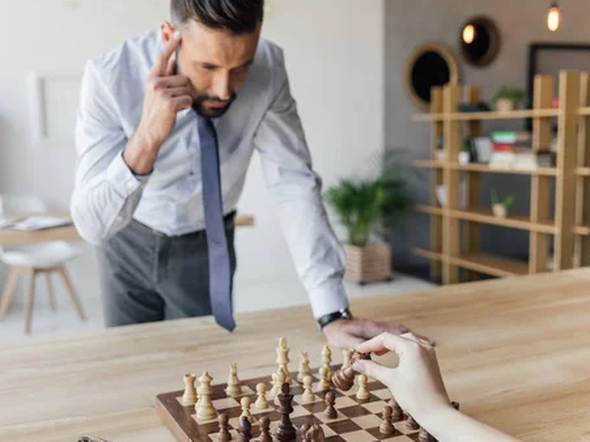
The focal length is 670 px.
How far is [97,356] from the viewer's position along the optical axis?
1.29m

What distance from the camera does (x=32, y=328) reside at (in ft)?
14.1

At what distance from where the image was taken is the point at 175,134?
1730 mm

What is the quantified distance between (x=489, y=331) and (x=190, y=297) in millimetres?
837

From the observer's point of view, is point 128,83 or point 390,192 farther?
point 390,192

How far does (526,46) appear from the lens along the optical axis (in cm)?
623

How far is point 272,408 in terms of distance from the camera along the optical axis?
3.31 ft

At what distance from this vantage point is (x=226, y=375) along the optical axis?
118cm

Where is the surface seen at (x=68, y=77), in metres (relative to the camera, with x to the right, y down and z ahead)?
(-1.67, -1.06, 4.86)

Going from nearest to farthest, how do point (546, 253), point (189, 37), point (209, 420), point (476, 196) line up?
point (209, 420)
point (189, 37)
point (546, 253)
point (476, 196)

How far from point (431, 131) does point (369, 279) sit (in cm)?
149

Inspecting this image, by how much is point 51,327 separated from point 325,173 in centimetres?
260

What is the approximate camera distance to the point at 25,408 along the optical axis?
1.04m

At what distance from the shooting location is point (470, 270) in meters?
5.57

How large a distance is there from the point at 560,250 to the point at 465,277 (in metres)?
1.30

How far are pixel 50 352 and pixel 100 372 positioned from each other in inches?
6.8

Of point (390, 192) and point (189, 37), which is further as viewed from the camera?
point (390, 192)

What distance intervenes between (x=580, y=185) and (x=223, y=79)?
143 inches

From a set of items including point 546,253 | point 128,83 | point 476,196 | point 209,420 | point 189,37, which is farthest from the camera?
point 476,196

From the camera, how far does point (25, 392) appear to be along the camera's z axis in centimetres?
111

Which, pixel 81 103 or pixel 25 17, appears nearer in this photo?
pixel 81 103

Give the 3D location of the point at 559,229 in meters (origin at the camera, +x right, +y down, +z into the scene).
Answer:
(1.70, 0.06, 4.37)

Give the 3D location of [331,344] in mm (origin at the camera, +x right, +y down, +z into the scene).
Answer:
(75, 253, 1360)
